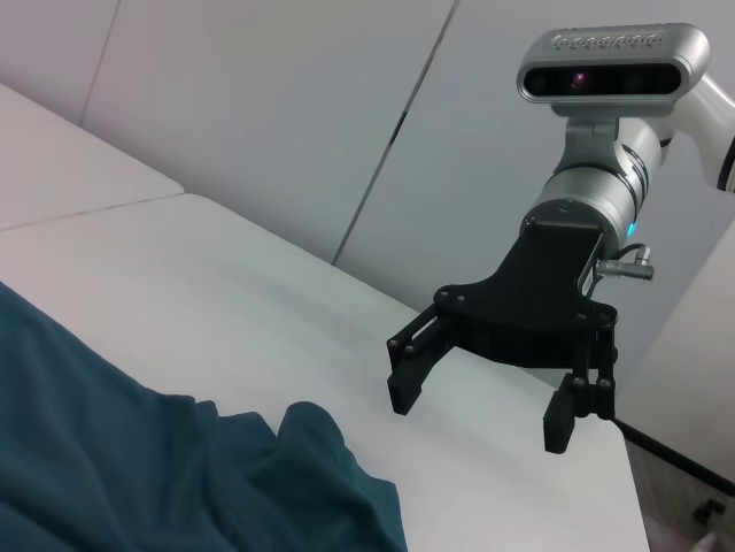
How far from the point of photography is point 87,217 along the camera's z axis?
66.7 cm

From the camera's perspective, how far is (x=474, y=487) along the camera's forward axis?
0.536 metres

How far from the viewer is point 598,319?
366 millimetres

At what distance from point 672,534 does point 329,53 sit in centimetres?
200.2

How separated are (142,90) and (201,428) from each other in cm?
60.7

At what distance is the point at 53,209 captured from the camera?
2.129 feet

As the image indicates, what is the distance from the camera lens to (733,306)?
2441mm

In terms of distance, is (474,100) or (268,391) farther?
(474,100)

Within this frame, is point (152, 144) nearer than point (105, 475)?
No

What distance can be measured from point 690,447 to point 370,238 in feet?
7.333

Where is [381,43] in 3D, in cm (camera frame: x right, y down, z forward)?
(2.5, -27.7, 81.9)

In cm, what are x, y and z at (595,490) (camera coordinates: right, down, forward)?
(20.8, 18.5, 62.2)

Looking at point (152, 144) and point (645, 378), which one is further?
point (645, 378)

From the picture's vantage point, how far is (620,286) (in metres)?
0.827

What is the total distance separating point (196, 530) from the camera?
358 mm

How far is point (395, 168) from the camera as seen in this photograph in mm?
855

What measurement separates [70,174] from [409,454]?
47.0cm
